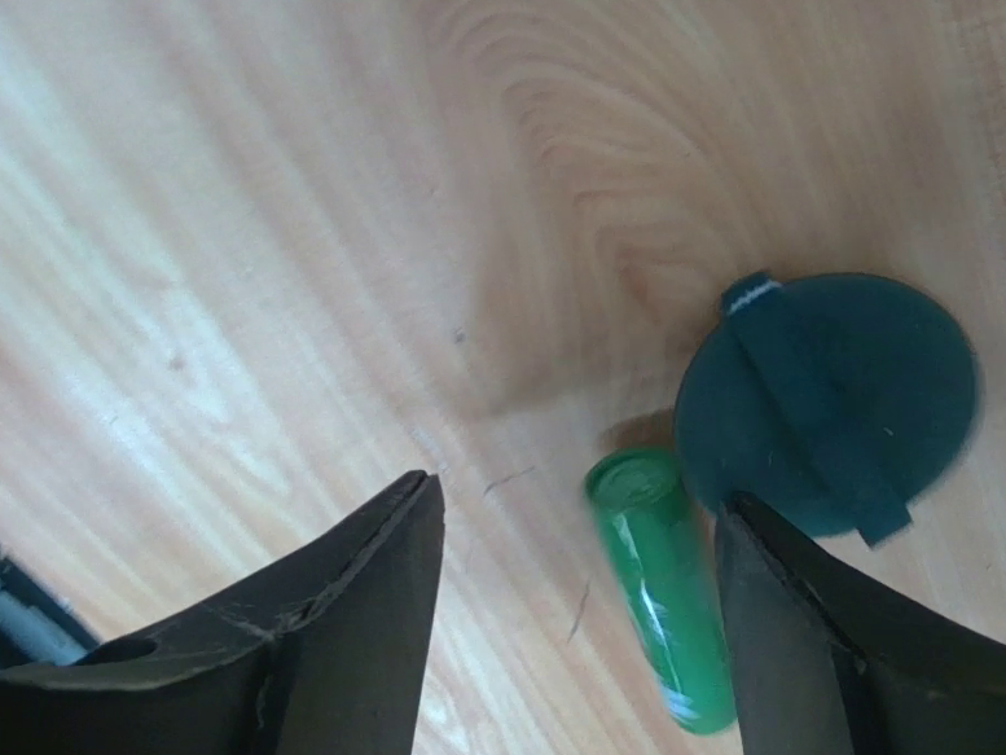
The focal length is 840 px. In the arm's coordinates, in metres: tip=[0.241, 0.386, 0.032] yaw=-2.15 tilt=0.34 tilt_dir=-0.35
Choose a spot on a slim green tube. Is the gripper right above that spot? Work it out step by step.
Slim green tube: at (662, 592)
Spot straight below the gripper: (581, 468)
Offset right in the image: about 0.016 m
Offset up in the image: about -0.022 m
Image right, in the arm's axes = (cos(yaw), sin(yaw)) = (cos(-2.15), sin(-2.15)) = (-0.547, -0.837)
Image up, in the arm's axes = (-sin(yaw), cos(yaw)) = (0.837, -0.547)
Move = offset right * image right + offset up * image up = 0.016 * (-0.547, -0.837) + (-0.022) * (0.837, -0.547) = (-0.027, -0.001) m
Target = tip + move = (0.241, 0.386) + (-0.027, -0.001) = (0.214, 0.385) m
Length of the move = sqrt((-0.027)^2 + (-0.001)^2) = 0.027 m
Lined up (within 0.02 m)? 0.027 >= 0.02, so no
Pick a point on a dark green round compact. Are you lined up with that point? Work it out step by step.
Dark green round compact: at (829, 403)
Spot straight below the gripper: (581, 468)
Offset right in the image: about 0.042 m
Offset up in the image: about 0.019 m
Image right, in the arm's axes = (cos(yaw), sin(yaw)) = (cos(-2.15), sin(-2.15)) = (-0.547, -0.837)
Image up, in the arm's axes = (-sin(yaw), cos(yaw)) = (0.837, -0.547)
Move = offset right * image right + offset up * image up = 0.042 * (-0.547, -0.837) + 0.019 * (0.837, -0.547) = (-0.007, -0.046) m
Target = tip + move = (0.241, 0.386) + (-0.007, -0.046) = (0.234, 0.340) m
Length of the move = sqrt((-0.007)^2 + (-0.046)^2) = 0.047 m
Lined up (within 0.02 m)? 0.047 >= 0.02, so no
